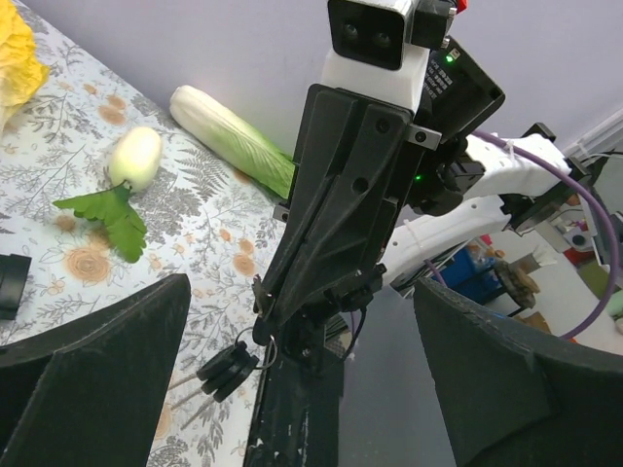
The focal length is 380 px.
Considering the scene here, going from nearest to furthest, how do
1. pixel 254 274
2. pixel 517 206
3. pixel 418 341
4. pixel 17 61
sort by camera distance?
1. pixel 17 61
2. pixel 517 206
3. pixel 254 274
4. pixel 418 341

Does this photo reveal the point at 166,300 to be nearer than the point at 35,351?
No

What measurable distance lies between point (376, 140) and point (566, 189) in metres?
0.382

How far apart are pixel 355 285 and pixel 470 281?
224.4 cm

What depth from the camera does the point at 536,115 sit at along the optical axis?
0.670m

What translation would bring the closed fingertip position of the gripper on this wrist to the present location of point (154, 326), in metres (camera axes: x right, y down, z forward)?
(-0.044, 0.009, -0.034)

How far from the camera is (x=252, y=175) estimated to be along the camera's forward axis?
0.719 meters

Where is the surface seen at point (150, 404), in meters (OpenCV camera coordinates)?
(-0.046, 0.050, 0.113)

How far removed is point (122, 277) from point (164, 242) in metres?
0.084

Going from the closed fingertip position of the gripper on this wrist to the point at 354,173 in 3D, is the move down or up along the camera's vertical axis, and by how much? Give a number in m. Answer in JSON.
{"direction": "up", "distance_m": 0.051}

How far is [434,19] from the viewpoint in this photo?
0.596ft

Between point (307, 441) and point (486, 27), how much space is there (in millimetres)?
658

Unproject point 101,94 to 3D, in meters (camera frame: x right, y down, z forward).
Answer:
(-0.315, -0.222, 0.589)

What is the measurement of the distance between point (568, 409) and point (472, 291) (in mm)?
2681

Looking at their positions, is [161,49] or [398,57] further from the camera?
[161,49]

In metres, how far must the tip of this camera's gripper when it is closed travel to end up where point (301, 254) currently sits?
0.043

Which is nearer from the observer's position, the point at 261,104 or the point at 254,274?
the point at 254,274

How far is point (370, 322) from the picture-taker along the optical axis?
0.715 meters

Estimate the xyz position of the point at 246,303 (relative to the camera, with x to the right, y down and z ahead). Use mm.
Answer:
(-79, 92, 530)

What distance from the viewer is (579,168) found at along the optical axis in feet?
1.468

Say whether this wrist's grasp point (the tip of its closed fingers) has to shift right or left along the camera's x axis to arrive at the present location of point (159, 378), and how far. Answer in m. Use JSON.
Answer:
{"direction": "left", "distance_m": 0.044}

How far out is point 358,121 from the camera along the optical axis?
20.7 centimetres

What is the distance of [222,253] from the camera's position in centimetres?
55.7

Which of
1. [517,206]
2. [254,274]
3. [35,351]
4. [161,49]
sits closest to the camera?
[35,351]

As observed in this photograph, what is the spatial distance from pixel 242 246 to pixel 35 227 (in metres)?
0.278

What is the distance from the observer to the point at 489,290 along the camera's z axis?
2.435 metres

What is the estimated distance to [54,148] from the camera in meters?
0.467
